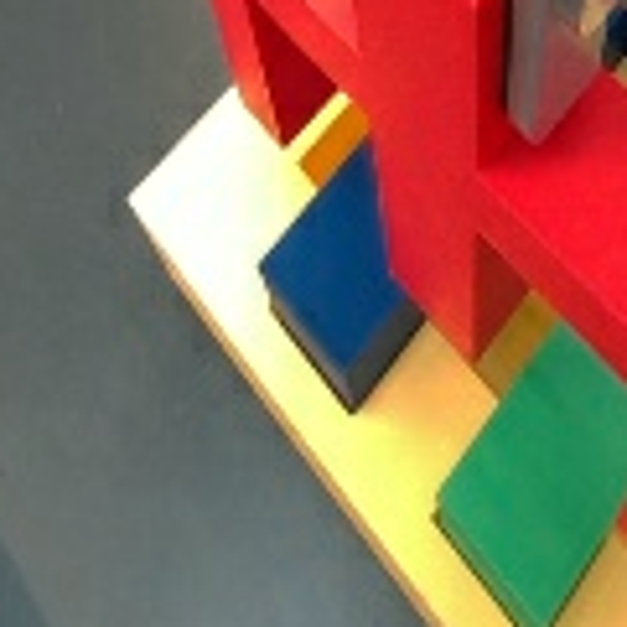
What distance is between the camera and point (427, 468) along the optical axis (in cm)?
24.3

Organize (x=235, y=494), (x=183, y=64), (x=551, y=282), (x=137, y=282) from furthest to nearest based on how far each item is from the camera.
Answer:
(x=183, y=64) > (x=137, y=282) > (x=235, y=494) > (x=551, y=282)

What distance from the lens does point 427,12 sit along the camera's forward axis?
13.0cm

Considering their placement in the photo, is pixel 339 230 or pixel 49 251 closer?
pixel 339 230

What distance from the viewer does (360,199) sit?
24.0 centimetres

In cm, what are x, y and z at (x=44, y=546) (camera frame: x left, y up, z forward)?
(9.5, -6.1, 31.3)

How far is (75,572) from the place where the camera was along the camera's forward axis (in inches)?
12.18

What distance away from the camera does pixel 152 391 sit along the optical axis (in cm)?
32.3

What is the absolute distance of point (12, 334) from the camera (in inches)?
13.40

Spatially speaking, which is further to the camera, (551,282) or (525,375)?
(525,375)

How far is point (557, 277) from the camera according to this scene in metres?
0.145

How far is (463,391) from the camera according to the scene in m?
0.248

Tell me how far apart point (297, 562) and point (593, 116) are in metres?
0.185

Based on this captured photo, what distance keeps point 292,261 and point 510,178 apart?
3.97 inches

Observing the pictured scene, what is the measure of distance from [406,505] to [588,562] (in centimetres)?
5.7

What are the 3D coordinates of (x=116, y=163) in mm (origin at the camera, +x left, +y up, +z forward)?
(83, 49, 356)

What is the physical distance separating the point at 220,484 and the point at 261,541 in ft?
0.074

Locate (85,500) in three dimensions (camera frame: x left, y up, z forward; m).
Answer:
(0.081, -0.050, 0.316)

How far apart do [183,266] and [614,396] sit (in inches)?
5.54

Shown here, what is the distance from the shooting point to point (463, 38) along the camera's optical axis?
0.125 meters

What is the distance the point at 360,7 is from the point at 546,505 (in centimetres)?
11.2

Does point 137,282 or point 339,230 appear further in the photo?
point 137,282

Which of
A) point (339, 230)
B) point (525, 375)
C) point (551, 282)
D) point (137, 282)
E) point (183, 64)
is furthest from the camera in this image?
point (183, 64)
